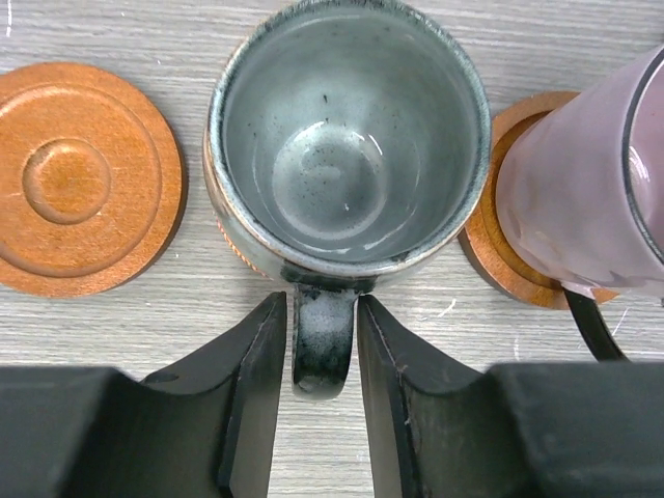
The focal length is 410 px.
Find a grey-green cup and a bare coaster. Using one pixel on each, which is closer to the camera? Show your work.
Grey-green cup: at (349, 134), depth: about 15.4 cm
Bare coaster: at (78, 176), depth: about 19.4 cm
Compare the depths: 15.4 < 19.4
Closer to the camera: grey-green cup
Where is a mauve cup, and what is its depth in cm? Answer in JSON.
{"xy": [581, 196], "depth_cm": 13.3}
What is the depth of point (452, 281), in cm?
21.0
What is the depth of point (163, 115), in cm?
20.0
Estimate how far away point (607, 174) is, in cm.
12.0
